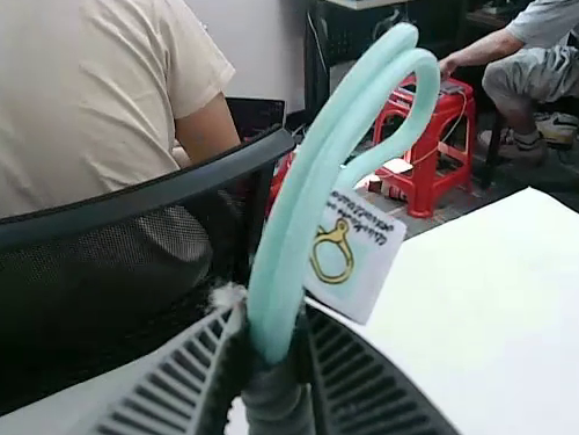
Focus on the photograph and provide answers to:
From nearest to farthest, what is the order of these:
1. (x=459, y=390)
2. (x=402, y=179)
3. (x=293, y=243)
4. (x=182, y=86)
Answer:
1. (x=293, y=243)
2. (x=459, y=390)
3. (x=182, y=86)
4. (x=402, y=179)

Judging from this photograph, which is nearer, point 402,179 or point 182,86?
point 182,86

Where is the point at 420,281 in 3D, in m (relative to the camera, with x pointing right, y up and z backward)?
(0.153, -0.074, -0.613)

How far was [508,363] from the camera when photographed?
1.660 feet

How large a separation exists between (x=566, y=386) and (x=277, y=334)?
1.497 feet

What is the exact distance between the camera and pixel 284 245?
0.118 metres

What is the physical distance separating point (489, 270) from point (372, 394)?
56.3 cm

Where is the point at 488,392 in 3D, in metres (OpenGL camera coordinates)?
(0.181, -0.160, -0.482)

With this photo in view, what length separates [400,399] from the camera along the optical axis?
9.6cm

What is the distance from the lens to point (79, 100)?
608 mm

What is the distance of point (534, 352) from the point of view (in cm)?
51.5

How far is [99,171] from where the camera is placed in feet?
2.085

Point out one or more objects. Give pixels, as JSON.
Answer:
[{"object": "red stool", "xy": [439, 146]}, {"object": "mesh chair", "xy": [99, 252]}, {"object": "white tag", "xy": [354, 252]}]

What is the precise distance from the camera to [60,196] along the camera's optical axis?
24.76 inches

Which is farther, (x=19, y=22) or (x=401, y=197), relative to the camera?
(x=401, y=197)

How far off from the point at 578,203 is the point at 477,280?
4.980ft

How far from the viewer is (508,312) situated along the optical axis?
1.834ft

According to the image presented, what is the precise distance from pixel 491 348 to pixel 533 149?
1750 millimetres
